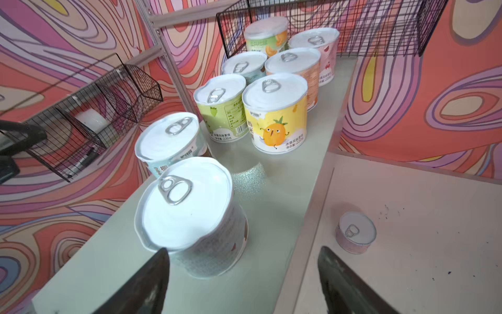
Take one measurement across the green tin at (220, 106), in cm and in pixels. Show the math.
Physical size ≈ 9.5 cm
Opposite edges: (219, 76), (222, 142)
Apparent size = √((222 - 219)² + (142 - 76)²) = 66 px
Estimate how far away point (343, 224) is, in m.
0.419
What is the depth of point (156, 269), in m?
0.079
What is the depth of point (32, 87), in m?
0.470
